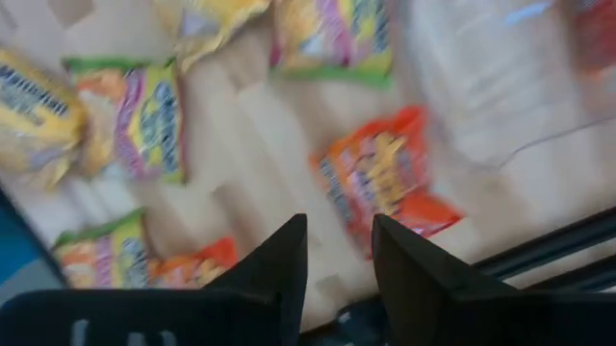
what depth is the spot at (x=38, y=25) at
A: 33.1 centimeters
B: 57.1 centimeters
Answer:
A: 33.1 centimeters
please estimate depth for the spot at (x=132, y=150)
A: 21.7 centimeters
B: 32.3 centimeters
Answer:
B: 32.3 centimeters
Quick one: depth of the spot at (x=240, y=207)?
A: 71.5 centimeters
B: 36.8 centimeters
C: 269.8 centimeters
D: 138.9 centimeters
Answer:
B: 36.8 centimeters
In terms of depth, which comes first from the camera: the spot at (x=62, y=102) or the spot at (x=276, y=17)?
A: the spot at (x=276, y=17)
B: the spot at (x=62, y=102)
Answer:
A: the spot at (x=276, y=17)
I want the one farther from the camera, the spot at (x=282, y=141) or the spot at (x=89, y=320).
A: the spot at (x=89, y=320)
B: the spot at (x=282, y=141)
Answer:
B: the spot at (x=282, y=141)
